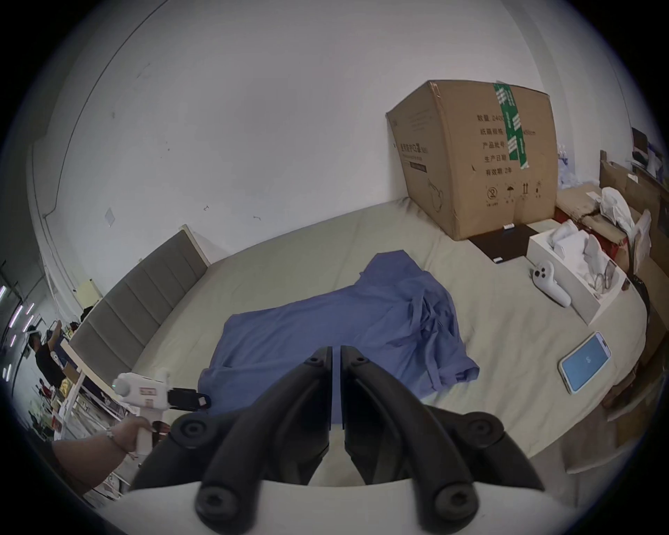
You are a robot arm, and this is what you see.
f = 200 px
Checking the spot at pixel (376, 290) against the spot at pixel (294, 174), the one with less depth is the spot at pixel (376, 290).
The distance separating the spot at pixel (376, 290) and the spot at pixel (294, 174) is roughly 0.869 meters.
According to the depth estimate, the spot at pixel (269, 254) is 1.009 meters from the camera.
